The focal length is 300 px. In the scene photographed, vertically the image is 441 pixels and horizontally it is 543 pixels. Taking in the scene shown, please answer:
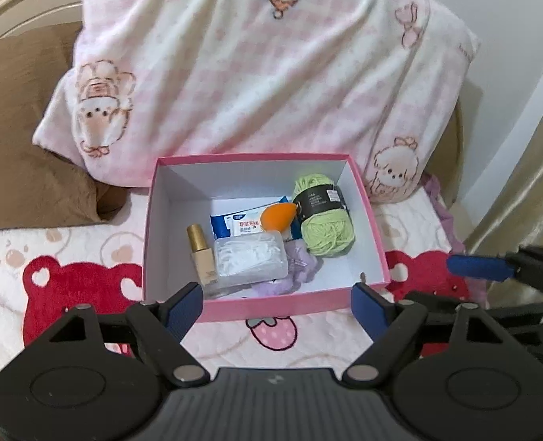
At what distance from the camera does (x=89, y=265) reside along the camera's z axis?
389 millimetres

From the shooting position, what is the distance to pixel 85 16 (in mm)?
270

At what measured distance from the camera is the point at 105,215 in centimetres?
43.9

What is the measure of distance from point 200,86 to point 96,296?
12.96 inches

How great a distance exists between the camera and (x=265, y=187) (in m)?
0.470

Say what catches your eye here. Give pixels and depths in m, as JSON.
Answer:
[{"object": "bedspread", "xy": [85, 251], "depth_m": 0.399}]

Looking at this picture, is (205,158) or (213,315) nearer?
(213,315)

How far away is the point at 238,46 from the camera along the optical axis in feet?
1.094

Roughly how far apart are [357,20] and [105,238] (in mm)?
492

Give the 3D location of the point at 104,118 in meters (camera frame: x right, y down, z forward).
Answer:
(-0.228, -0.139, 0.342)

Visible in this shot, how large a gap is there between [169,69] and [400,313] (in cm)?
36.6

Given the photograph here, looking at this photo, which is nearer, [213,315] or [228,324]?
[213,315]

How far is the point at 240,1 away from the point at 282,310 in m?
0.397

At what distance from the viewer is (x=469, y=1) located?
395mm

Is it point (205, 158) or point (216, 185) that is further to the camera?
point (216, 185)

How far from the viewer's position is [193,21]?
0.292 m

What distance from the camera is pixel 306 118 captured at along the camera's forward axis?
1.362 feet

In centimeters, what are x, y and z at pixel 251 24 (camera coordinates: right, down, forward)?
(-2.6, -24.9, 31.6)
